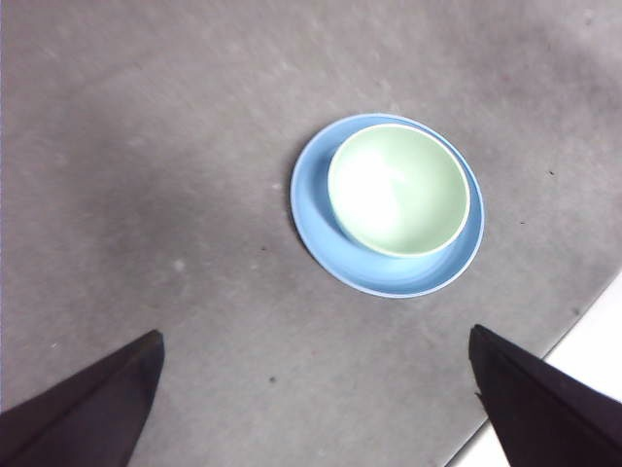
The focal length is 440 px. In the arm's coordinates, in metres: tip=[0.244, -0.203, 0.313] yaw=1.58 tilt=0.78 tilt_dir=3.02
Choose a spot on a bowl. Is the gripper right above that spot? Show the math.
Bowl: at (398, 190)
Where the gripper would land: (280, 400)
Offset right in the picture ≈ 0.122 m
Offset up in the picture ≈ 0.210 m
Picture right, in the arm's axes = (cos(yaw), sin(yaw)) = (cos(1.58), sin(1.58)) = (-0.009, 1.000)
Picture up, in the arm's axes = (-sin(yaw), cos(yaw)) = (-1.000, -0.009)
Move = offset right × picture right + offset up × picture up = 0.122 × (-0.009, 1.000) + 0.210 × (-1.000, -0.009) = (-0.211, 0.120) m
New position = tip + move = (0.244, -0.203) + (-0.211, 0.120) = (0.033, -0.083) m
Length of the move = √((-0.211)² + 0.120²) = 0.243 m
Lined up (within 0.02 m)? 0.243 ≥ 0.02, so no
